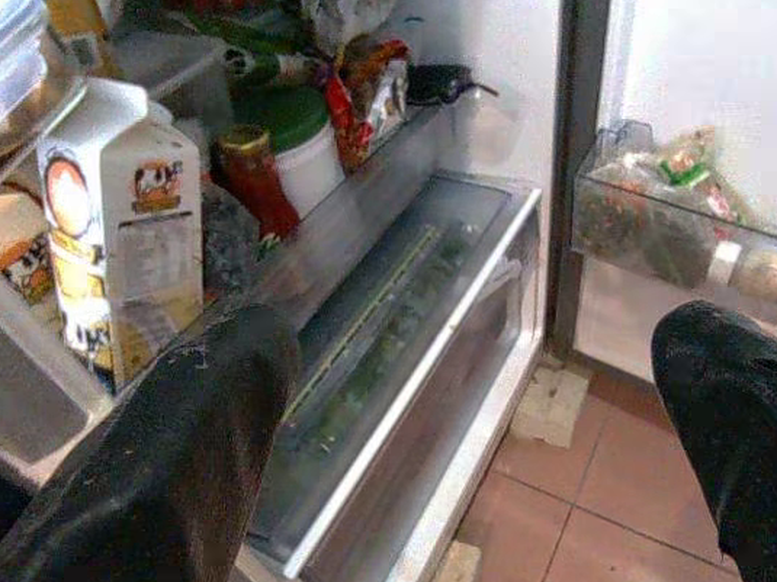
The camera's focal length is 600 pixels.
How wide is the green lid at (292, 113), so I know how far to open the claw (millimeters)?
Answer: roughly 74 millimeters
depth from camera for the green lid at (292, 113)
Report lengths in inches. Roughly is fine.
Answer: roughly 20 inches
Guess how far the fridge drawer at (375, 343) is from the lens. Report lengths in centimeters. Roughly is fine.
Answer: roughly 58 centimeters
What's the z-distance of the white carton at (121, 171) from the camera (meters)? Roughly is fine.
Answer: roughly 0.35 meters
